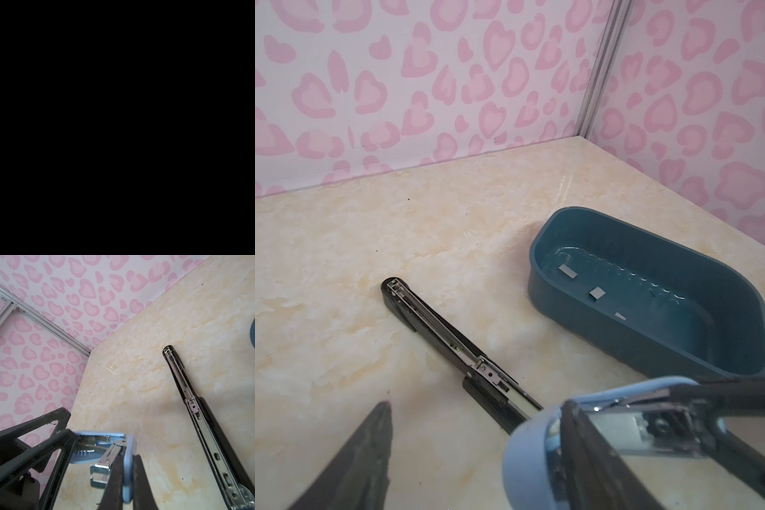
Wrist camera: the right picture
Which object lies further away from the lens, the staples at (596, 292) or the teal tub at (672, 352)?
The farther one is the staples.
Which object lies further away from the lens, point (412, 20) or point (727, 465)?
The farther one is point (412, 20).
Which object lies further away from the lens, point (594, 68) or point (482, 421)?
The farther one is point (594, 68).
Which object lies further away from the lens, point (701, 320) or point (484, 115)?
The farther one is point (484, 115).
